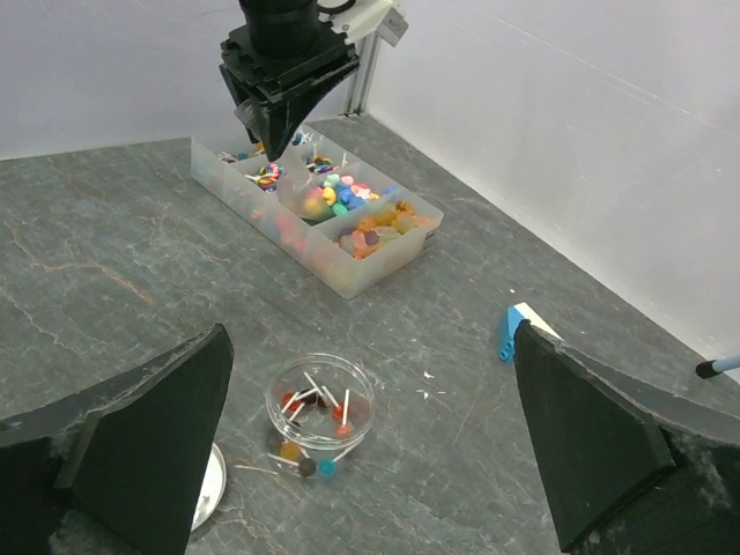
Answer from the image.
To grab the jar near (320, 402), do I steer left or right?
Going by the photo, left.

